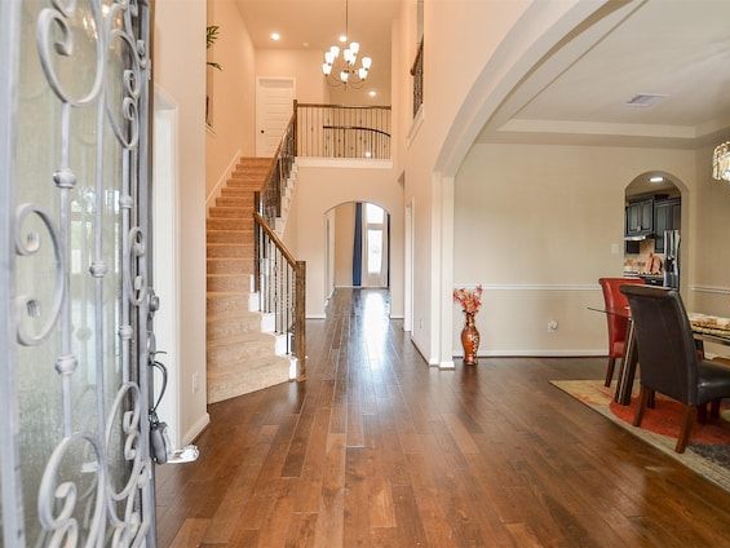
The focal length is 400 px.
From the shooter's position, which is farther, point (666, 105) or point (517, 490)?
point (666, 105)

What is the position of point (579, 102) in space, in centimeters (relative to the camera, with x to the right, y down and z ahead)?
(214, -170, 395)

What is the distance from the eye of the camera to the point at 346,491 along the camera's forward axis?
2088 mm

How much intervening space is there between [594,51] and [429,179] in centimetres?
196

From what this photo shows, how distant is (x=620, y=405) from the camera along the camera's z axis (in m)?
3.32

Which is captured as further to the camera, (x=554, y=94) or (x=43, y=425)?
(x=554, y=94)

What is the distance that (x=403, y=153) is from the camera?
22.5ft

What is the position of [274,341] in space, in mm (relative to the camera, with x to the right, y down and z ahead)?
(-897, 676, 4008)

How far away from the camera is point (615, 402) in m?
3.36

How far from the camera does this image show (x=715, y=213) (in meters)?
5.03

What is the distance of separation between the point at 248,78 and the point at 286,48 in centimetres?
131

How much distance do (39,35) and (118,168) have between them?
1.28ft

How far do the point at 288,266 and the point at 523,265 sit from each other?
115 inches

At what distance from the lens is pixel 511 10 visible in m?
2.04

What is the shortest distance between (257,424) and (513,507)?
1.80 m

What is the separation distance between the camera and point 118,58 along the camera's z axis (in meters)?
1.07

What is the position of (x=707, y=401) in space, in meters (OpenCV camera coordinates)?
(2.08, 0.77, 2.40)

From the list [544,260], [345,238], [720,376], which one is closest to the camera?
[720,376]

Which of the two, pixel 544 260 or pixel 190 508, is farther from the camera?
pixel 544 260

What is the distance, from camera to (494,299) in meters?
5.01

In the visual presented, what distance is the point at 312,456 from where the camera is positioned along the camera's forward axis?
8.05ft

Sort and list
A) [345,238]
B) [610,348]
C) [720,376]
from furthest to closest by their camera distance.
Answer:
1. [345,238]
2. [610,348]
3. [720,376]

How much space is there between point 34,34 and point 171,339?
1.92m
